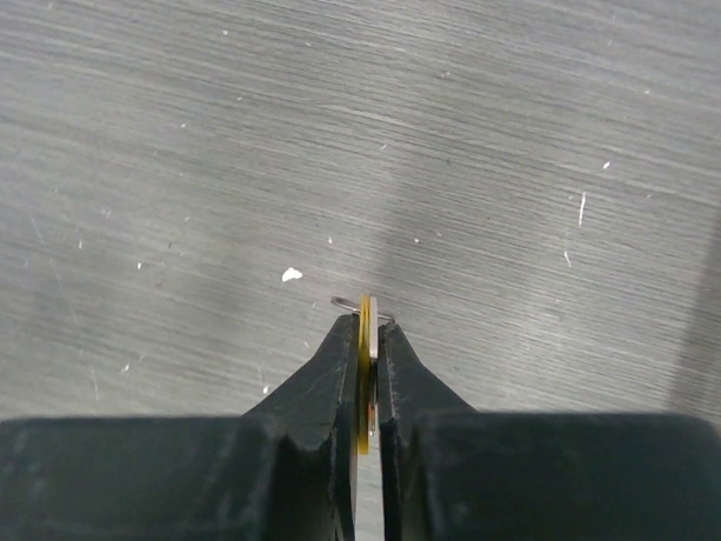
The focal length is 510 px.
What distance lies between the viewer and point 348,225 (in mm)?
267

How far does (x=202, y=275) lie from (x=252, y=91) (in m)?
0.101

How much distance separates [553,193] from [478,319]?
7.5cm

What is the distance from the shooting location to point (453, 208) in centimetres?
26.2

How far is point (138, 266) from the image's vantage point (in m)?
0.278

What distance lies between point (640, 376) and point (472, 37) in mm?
195

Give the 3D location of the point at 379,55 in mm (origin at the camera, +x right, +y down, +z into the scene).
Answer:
(10, -111, 262)

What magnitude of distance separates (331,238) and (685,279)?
18.3 cm

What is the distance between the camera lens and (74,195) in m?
0.279

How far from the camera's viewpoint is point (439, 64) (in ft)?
0.853

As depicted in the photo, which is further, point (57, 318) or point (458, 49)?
point (57, 318)

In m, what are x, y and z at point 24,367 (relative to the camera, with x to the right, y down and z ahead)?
(-0.186, 0.054, 0.285)

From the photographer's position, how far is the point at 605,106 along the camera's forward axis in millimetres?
253

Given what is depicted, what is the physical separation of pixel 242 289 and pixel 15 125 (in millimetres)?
153

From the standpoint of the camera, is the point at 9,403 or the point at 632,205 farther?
the point at 9,403

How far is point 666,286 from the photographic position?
0.831ft

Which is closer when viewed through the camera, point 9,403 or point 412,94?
point 412,94

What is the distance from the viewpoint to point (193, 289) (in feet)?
0.903

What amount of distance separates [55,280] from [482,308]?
9.09 inches

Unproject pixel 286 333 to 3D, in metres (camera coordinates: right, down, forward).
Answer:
(-0.039, 0.033, 0.272)

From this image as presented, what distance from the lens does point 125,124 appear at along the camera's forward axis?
0.275 metres
